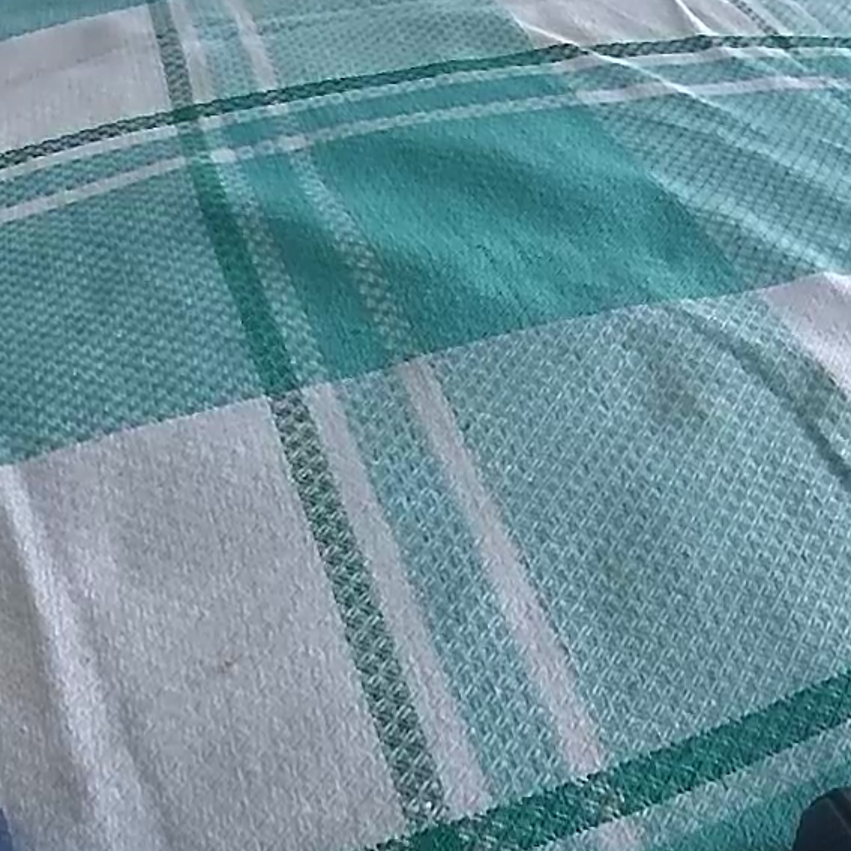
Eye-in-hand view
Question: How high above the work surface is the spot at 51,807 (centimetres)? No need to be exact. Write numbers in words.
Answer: Zero centimetres.

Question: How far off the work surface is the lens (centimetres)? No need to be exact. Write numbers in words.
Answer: Eleven centimetres.

